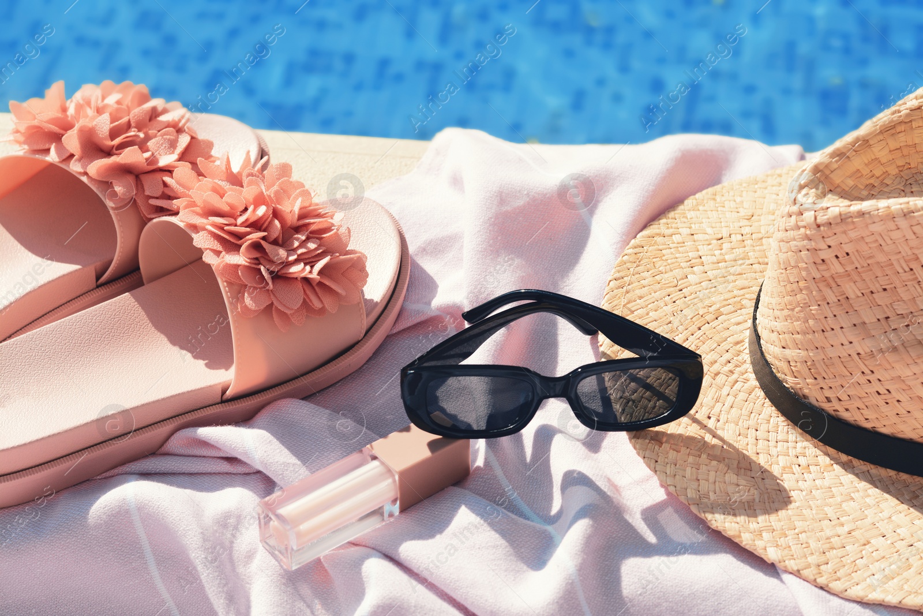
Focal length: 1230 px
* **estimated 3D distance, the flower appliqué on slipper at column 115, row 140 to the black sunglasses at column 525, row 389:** 261mm.
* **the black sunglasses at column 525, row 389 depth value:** 565mm.
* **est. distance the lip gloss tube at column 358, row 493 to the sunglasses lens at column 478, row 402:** 68mm.
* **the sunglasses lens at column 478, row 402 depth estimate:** 561mm.
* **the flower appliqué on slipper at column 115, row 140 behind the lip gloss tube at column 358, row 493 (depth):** 95mm.
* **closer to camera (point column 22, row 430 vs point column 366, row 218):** Point column 22, row 430.
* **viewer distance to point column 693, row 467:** 565mm.
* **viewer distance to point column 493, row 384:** 559mm.
